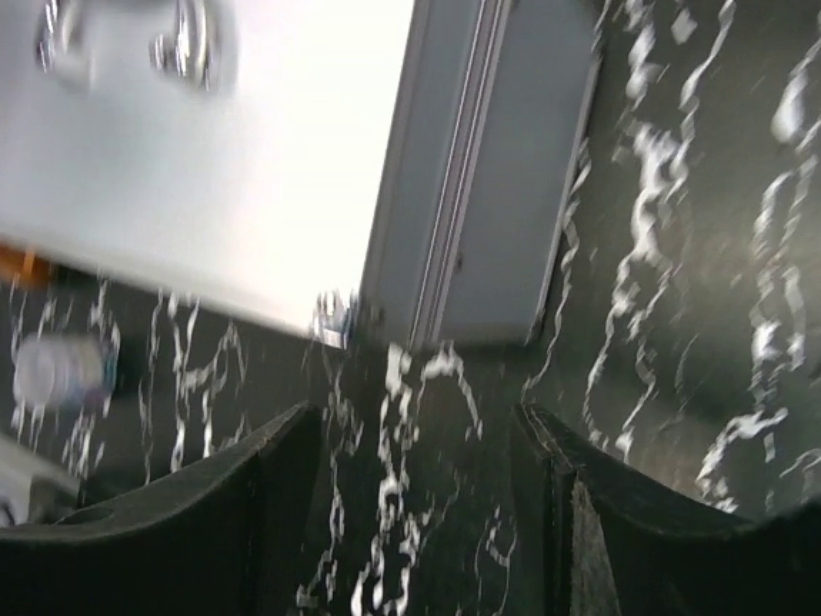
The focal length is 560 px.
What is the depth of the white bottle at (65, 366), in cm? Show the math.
Actual span: about 5.9 cm
Edge pixels: (65, 335), (65, 406)
Span in pixels = 406 - 335 = 71 px
Depth = focal length * actual span / span in pixels = 560 * 5.9 / 71 = 46.5 cm
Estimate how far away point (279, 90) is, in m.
0.173
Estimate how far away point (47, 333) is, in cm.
54.6
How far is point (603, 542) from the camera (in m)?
0.069
